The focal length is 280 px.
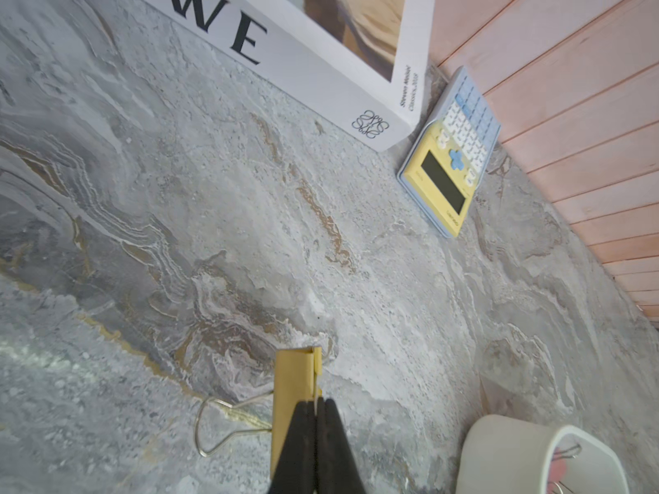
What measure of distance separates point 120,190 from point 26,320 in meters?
0.07

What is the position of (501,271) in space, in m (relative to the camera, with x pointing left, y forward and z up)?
(-0.184, 0.309, -0.026)

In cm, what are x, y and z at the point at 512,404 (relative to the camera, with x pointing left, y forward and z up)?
(-18.4, 28.8, -15.0)

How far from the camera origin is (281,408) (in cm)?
9.6

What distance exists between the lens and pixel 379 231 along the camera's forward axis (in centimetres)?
22.3

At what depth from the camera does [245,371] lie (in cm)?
15.4

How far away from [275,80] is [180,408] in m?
0.19

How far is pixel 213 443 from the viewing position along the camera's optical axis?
0.14m

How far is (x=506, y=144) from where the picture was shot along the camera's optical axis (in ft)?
1.27

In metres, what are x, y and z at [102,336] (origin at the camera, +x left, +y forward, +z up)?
(0.106, 0.122, -0.039)

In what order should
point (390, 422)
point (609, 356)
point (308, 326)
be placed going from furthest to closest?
1. point (609, 356)
2. point (390, 422)
3. point (308, 326)

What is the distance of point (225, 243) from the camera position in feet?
0.52

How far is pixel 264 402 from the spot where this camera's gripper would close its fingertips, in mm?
78

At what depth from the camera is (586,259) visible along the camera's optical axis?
442 mm

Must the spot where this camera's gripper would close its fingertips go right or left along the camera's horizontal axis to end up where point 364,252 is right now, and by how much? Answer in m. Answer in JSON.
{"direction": "right", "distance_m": 0.031}

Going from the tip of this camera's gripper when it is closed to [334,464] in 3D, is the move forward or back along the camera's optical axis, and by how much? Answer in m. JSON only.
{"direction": "back", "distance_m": 0.031}

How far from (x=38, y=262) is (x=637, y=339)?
805mm

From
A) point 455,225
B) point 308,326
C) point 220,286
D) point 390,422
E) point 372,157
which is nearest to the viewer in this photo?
point 220,286

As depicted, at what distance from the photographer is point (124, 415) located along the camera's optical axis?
4.81 inches

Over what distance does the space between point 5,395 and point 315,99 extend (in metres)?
0.21

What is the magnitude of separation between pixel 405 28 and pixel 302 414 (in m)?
0.24

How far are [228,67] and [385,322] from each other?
19.6 centimetres

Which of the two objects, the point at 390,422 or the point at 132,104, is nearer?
the point at 132,104

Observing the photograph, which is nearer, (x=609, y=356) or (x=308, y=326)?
(x=308, y=326)

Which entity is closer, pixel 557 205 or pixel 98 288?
pixel 98 288

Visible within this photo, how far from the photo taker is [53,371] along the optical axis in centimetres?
11.1

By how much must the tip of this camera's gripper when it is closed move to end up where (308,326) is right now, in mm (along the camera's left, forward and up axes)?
(9, 85, 4)
